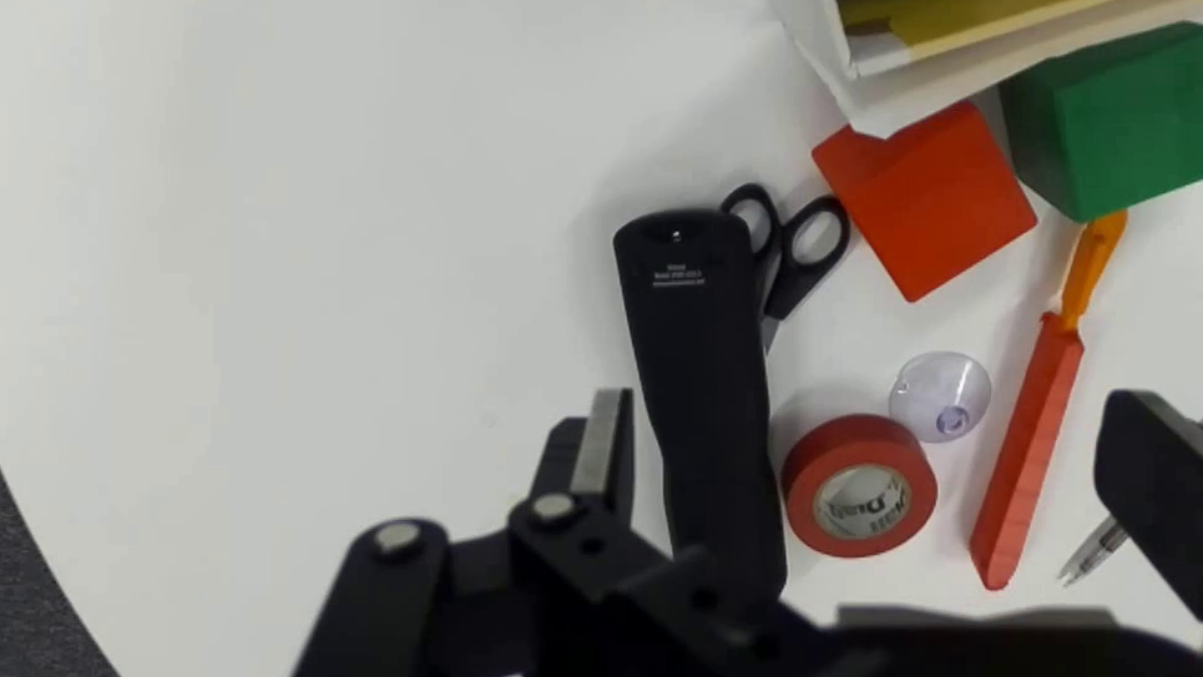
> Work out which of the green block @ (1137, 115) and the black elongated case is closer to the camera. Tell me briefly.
The nearer one is the green block.
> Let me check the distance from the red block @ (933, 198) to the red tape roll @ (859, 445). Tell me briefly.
I get 0.124 metres.
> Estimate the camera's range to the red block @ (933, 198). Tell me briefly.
It's about 0.274 metres away.
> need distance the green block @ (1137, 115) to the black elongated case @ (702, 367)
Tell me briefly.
Roughly 0.167 metres.
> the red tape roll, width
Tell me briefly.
Approximately 0.065 metres.
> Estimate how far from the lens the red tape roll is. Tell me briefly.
Estimated at 0.356 metres.
